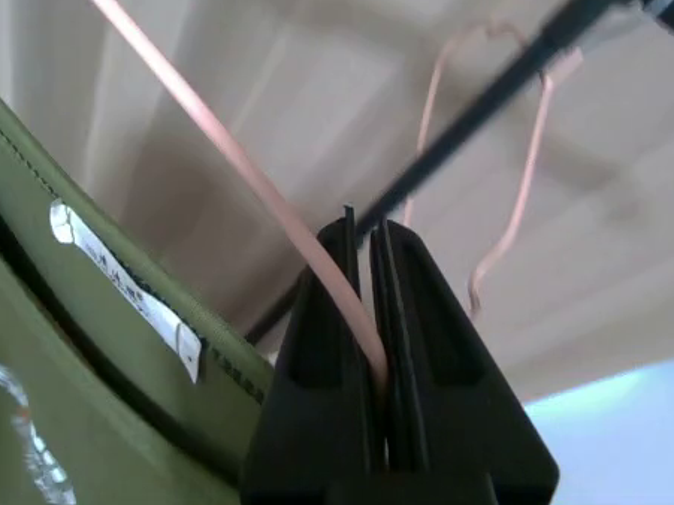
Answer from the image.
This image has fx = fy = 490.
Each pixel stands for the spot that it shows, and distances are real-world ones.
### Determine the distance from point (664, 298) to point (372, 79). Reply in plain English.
They're about 56.5 cm apart.

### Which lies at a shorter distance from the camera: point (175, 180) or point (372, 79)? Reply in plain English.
point (372, 79)

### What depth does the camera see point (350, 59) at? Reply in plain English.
About 57.9 cm from the camera.

